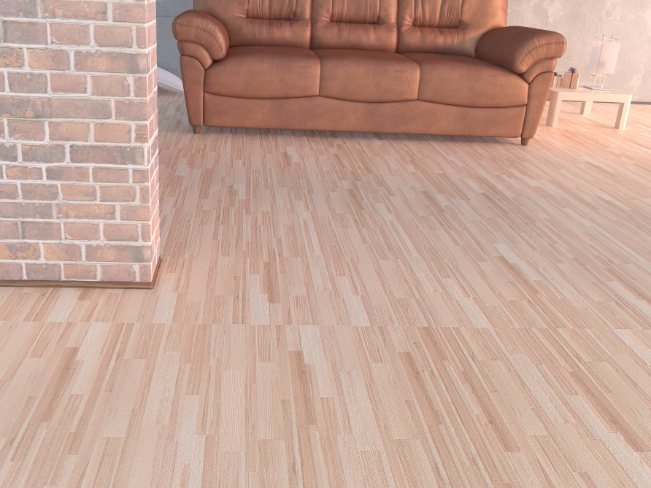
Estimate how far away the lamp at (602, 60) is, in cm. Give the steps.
Edge pixels: (611, 35), (601, 90)
Actual span ≈ 38.9 cm
Apparent span = √((611 - 601)² + (90 - 35)²) = 56 px
Focal length ≈ 650 px
Depth = focal length × actual span / apparent span = 650 × 38.9 / 56 = 451.5 cm
